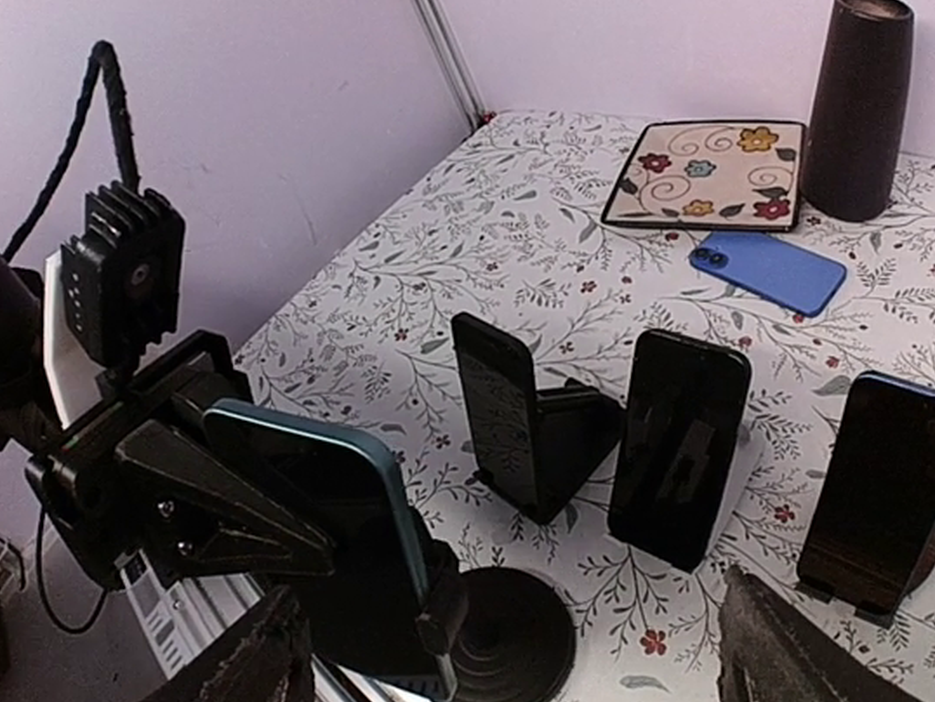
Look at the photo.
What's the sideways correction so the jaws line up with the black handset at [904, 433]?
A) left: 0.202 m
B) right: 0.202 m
B) right: 0.202 m
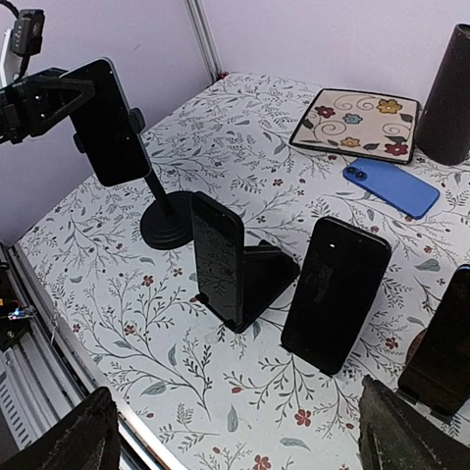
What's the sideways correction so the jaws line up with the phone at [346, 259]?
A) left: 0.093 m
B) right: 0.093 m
B) right: 0.093 m
